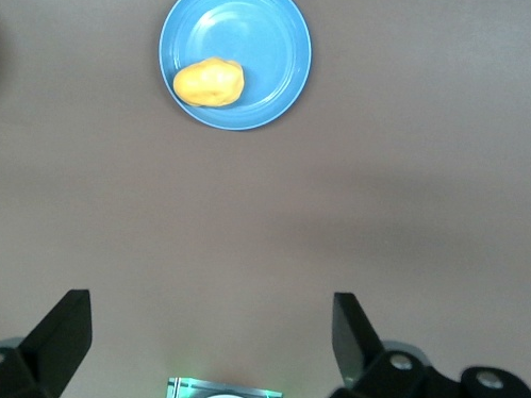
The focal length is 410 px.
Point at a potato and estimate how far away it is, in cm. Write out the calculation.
Pixel: (209, 81)
Endpoints: (173, 82), (245, 82)
Size in the image = 245 − 173 = 72 px
Real size ≈ 9.1 cm
Depth = focal length × real size ÷ size in the image = 410 × 9.1 ÷ 72 = 51.8 cm
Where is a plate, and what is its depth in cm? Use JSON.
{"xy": [258, 29], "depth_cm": 55.0}
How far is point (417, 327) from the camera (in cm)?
65.8
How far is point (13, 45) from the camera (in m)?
0.562
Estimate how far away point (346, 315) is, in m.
0.130
